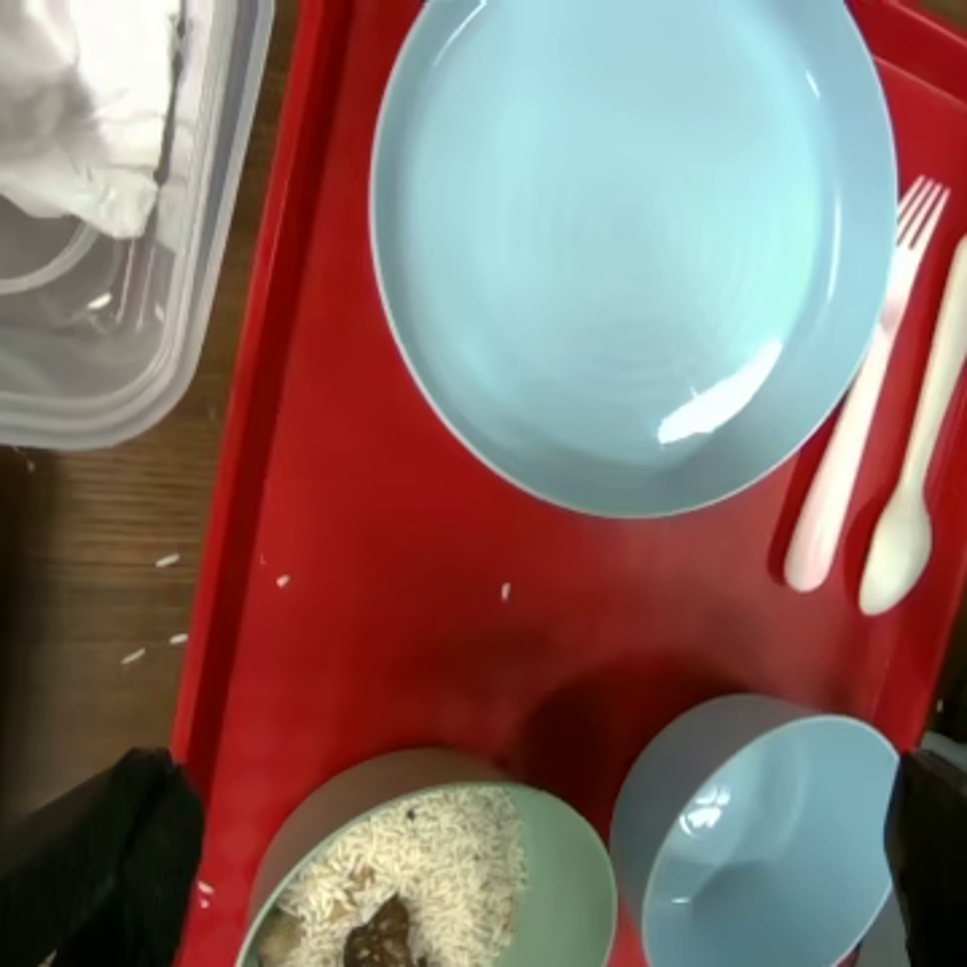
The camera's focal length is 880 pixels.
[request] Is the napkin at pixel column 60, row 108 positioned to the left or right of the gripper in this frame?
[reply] left
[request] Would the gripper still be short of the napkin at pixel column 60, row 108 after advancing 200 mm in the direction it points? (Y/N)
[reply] N
